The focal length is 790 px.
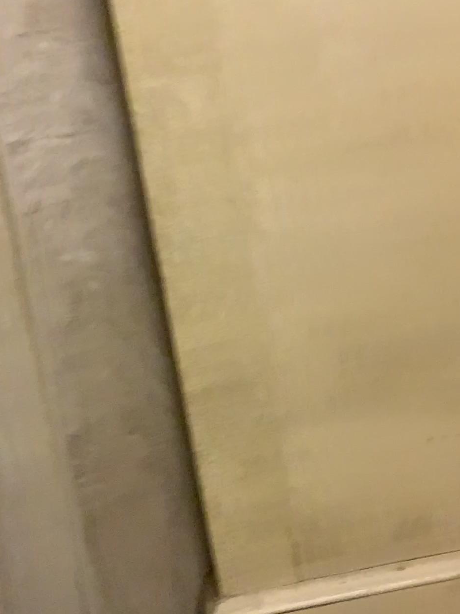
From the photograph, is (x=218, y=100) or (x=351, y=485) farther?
(x=351, y=485)

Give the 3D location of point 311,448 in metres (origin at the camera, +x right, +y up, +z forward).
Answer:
(0.22, -0.39, 2.17)

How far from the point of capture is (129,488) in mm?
2361

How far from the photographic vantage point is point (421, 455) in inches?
86.9

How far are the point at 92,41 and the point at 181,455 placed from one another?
121cm

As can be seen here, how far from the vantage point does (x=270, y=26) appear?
2058 mm

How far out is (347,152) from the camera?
2113mm

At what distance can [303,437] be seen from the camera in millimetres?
2165

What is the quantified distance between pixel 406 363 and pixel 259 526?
605 millimetres

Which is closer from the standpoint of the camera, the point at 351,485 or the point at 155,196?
the point at 155,196

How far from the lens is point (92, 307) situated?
2303mm

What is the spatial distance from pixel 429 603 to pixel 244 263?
42.1 inches

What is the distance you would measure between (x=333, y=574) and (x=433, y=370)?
2.07 feet

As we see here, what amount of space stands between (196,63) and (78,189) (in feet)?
1.67

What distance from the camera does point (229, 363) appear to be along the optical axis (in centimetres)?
212

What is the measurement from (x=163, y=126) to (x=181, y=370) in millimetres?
641

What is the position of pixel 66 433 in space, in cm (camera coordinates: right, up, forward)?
(-48, -38, 232)

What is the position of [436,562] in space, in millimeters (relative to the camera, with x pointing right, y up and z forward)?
(579, -717, 2216)

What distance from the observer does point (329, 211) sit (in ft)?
6.95

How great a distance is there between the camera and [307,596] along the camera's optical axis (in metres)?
2.15
